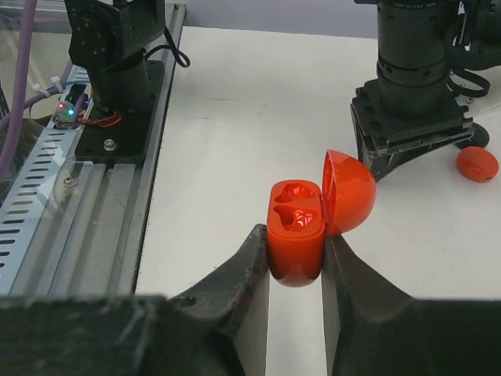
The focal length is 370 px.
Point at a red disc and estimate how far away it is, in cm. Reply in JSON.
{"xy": [478, 164], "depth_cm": 43.0}
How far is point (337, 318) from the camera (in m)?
0.09
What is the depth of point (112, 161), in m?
0.39
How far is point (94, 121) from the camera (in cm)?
41.1
